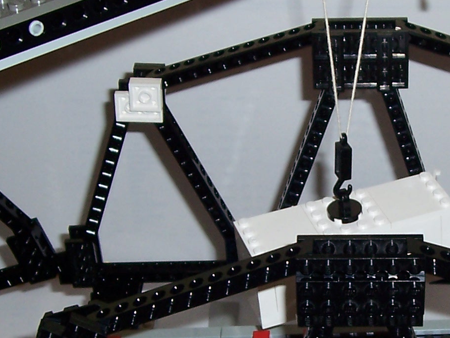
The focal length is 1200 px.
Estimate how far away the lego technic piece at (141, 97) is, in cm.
59.6
